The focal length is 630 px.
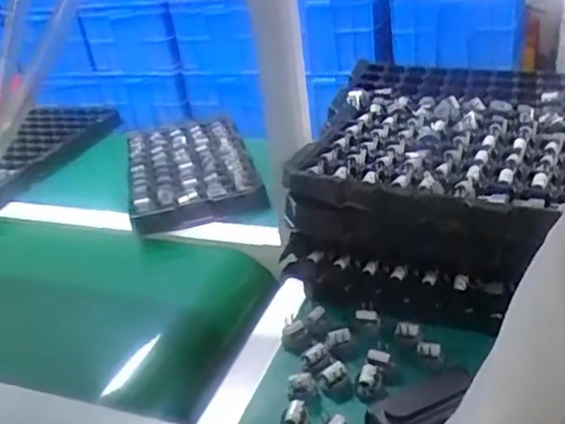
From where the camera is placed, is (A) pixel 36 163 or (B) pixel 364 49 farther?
(B) pixel 364 49

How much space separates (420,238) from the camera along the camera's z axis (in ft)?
2.142

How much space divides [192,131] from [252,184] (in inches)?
9.55

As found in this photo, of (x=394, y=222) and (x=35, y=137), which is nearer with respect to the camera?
(x=394, y=222)

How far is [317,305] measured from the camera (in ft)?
2.271

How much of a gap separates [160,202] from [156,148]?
0.210 meters

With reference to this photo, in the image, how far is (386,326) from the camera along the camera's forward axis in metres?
0.673

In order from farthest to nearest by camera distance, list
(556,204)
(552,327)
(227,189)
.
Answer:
(227,189), (556,204), (552,327)

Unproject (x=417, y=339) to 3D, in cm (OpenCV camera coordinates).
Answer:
(13.6, 12.9, 63.7)

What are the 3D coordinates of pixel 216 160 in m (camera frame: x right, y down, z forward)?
(-0.110, -0.086, 1.067)

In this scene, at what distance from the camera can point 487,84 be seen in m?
0.935

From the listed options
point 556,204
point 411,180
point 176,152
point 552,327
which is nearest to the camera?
point 552,327

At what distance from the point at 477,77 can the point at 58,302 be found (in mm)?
705

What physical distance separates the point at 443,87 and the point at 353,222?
1.213ft

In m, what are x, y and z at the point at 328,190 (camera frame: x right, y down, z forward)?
(0.048, -0.023, 0.663)

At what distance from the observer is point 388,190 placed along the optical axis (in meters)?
0.642

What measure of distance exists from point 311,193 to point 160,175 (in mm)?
428

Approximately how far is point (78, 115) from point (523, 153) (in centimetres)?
88.5

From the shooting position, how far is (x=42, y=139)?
47.45 inches

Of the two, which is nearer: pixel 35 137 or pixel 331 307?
pixel 331 307

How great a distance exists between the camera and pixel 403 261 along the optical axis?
681mm

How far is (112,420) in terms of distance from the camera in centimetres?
58.6

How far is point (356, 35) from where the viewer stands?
2813mm
